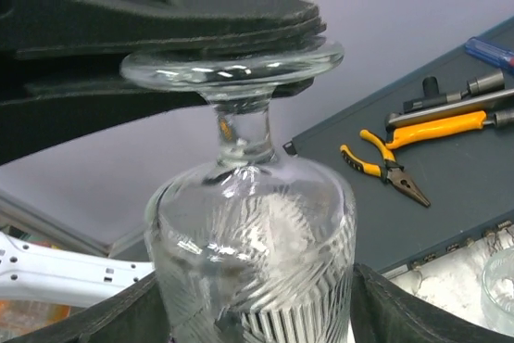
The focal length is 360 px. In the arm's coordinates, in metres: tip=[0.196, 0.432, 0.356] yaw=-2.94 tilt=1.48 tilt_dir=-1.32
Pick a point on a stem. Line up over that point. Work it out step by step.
Stem: at (243, 115)
Going straight down, the gripper lands at: (265, 272)
Error right in the image: about 0.026 m (measured in the arm's xy plane; from this camera angle, the point appears left of the landing spot)
Error up in the image: about 0.009 m
Image right, in the arm's axes = (cos(yaw), sin(yaw)) = (cos(-2.94), sin(-2.94)) = (-0.980, -0.200)
Image up, in the arm's axes = (-sin(yaw), cos(yaw)) = (0.200, -0.980)
Move = error right * image right + error up * image up = 0.026 * (-0.980, -0.200) + 0.009 * (0.200, -0.980) = (-0.024, -0.014) m
Goal = tip + move = (0.196, 0.432) + (-0.024, -0.014) = (0.172, 0.418) m
Length of the move = sqrt((-0.024)^2 + (-0.014)^2) = 0.028 m
Already lined up (within 0.02 m)? 0.028 >= 0.02, so no
